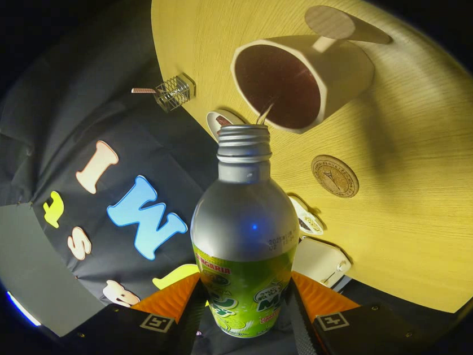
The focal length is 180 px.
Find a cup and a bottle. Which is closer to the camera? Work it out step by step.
Cup: pixel (276, 75), depth ≈ 13.3 cm
Bottle: pixel (244, 225), depth ≈ 8.6 cm
Comparison: 8.6 < 13.3
Closer to the camera: bottle
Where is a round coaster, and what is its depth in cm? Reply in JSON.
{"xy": [334, 175], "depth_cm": 30.8}
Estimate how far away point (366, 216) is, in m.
0.32
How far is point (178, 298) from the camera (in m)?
0.10
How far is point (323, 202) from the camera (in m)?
0.41
